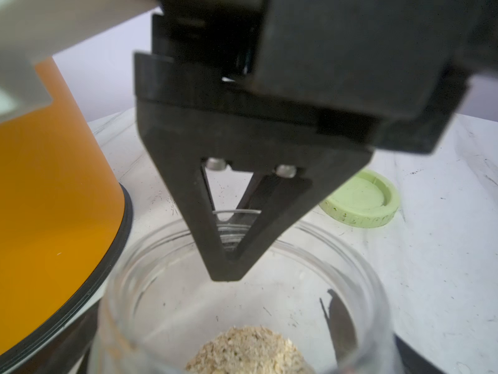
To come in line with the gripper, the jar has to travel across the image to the left.
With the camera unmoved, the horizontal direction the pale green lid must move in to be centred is left.
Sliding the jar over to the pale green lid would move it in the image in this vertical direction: up.
